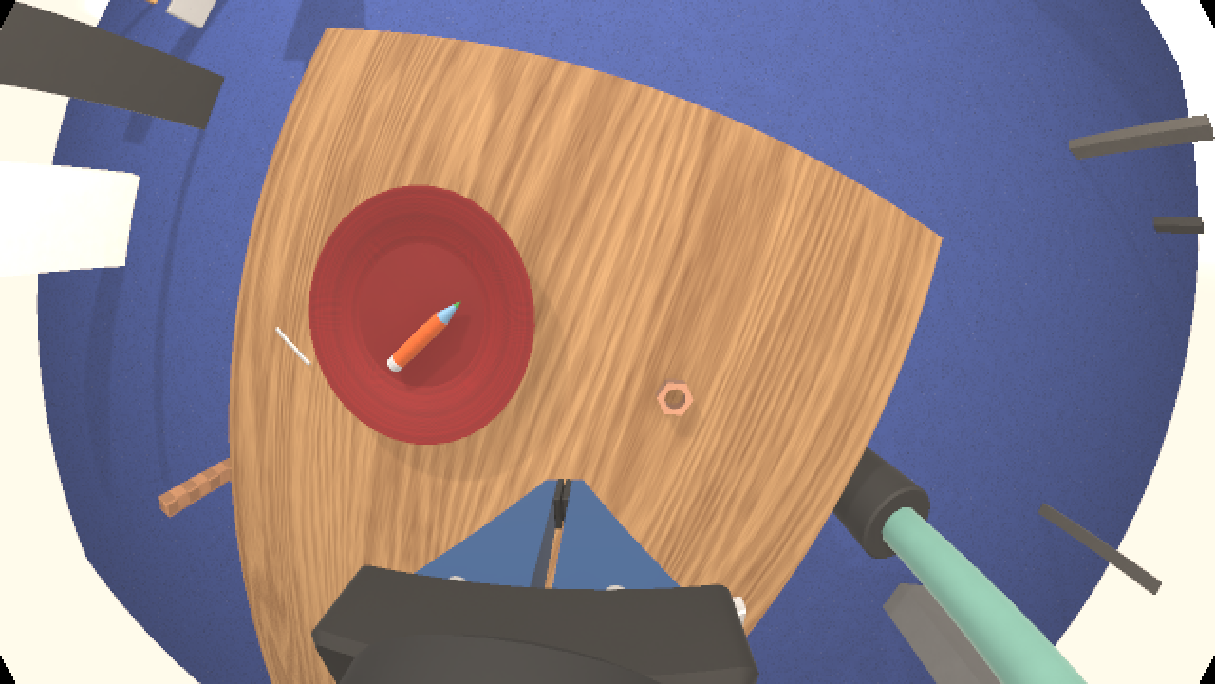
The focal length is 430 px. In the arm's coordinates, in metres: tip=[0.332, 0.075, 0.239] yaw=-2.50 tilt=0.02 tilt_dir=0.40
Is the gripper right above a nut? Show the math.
Nut: pixel (682, 403)
Spot straight below the gripper: (594, 371)
Gap right in the image ~ 0.071 m
Gap up in the image ~ -0.024 m
Image right, in the arm's axes = (cos(yaw), sin(yaw)) = (cos(-2.50), sin(-2.50)) = (-0.801, -0.598)
Image up, in the arm's axes = (-sin(yaw), cos(yaw)) = (0.598, -0.801)
Move = gap right * image right + gap up * image up = 0.071 * (-0.801, -0.598) + (-0.024) * (0.598, -0.801) = (-0.071, -0.023) m
Target = tip + move = (0.332, 0.075) + (-0.071, -0.023) = (0.261, 0.052) m
Distance to move = sqrt((-0.071)**2 + (-0.023)**2) = 0.075 m
Lined up (within 0.02 m)? 0.075 >= 0.02, so no
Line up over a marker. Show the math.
Marker: pixel (420, 339)
Spot straight below the gripper: (594, 371)
Gap right in the image ~ -0.141 m
Gap up in the image ~ 0.030 m
Image right, in the arm's axes = (cos(yaw), sin(yaw)) = (cos(-2.50), sin(-2.50)) = (-0.801, -0.598)
Image up, in the arm's axes = (-sin(yaw), cos(yaw)) = (0.598, -0.801)
Move = gap right * image right + gap up * image up = -0.141 * (-0.801, -0.598) + 0.030 * (0.598, -0.801) = (0.131, 0.060) m
Target = tip + move = (0.332, 0.075) + (0.131, 0.060) = (0.463, 0.135) m
Distance to move = sqrt(0.131**2 + 0.060**2) = 0.144 m
Lined up before moving (within 0.02 m)? 0.144 >= 0.02, so no
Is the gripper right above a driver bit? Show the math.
Driver bit: pixel (293, 346)
Spot straight below the gripper: (594, 371)
Gap right in the image ~ -0.302 m
Gap up in the image ~ 0.022 m
Image right, in the arm's axes = (cos(yaw), sin(yaw)) = (cos(-2.50), sin(-2.50)) = (-0.801, -0.598)
Image up, in the arm's axes = (-sin(yaw), cos(yaw)) = (0.598, -0.801)
Move = gap right * image right + gap up * image up = -0.302 * (-0.801, -0.598) + 0.022 * (0.598, -0.801) = (0.255, 0.163) m
Target = tip + move = (0.332, 0.075) + (0.255, 0.163) = (0.587, 0.238) m
Distance to move = sqrt(0.255**2 + 0.163**2) = 0.303 m
Lined up (within 0.02 m)? 0.303 >= 0.02, so no
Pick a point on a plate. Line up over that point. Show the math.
Plate: pixel (399, 291)
Spot straight below the gripper: (594, 371)
Gap right in the image ~ -0.167 m
Gap up in the image ~ 0.069 m
Image right, in the arm's axes = (cos(yaw), sin(yaw)) = (cos(-2.50), sin(-2.50)) = (-0.801, -0.598)
Image up, in the arm's axes = (-sin(yaw), cos(yaw)) = (0.598, -0.801)
Move = gap right * image right + gap up * image up = -0.167 * (-0.801, -0.598) + 0.069 * (0.598, -0.801) = (0.175, 0.045) m
Target = tip + move = (0.332, 0.075) + (0.175, 0.045) = (0.507, 0.120) m
Distance to move = sqrt(0.175**2 + 0.045**2) = 0.181 m
Lined up before moving (within 0.02 m)? 0.181 >= 0.02, so no
